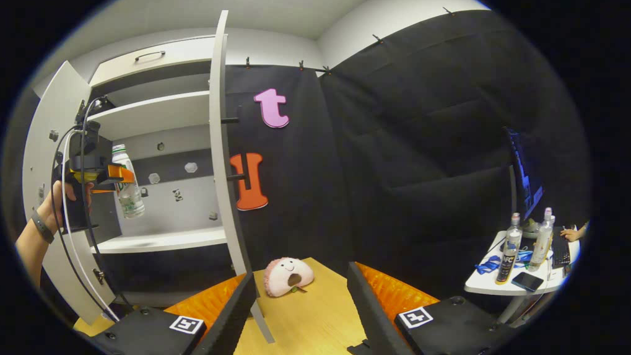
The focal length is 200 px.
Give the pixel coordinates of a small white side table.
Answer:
(493,285)

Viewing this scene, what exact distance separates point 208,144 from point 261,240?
58.5 cm

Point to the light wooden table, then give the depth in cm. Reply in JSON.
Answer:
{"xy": [304, 337], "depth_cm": 45.9}

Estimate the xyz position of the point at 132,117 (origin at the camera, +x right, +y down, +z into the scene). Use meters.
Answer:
(-0.569, -0.232, 0.405)

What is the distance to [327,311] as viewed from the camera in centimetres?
60.8

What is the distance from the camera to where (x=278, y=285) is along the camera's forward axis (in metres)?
0.720

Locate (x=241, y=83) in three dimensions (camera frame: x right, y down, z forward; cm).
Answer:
(-38.4, -58.4, 91.8)

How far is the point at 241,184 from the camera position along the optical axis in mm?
887

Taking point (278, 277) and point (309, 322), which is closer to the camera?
point (309, 322)

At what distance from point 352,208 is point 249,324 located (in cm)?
88.5

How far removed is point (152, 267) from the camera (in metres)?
0.576

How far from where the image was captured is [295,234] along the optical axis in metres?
1.017

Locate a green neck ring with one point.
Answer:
(119, 150)

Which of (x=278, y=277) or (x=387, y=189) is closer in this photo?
(x=278, y=277)

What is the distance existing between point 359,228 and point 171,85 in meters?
1.241

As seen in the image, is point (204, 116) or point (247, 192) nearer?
point (204, 116)

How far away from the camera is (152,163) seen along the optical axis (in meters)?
0.587

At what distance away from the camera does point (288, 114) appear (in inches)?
40.57

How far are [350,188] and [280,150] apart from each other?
472 mm

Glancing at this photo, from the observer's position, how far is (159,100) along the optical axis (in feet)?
1.287

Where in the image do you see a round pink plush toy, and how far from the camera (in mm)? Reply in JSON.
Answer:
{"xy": [288, 276], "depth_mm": 739}
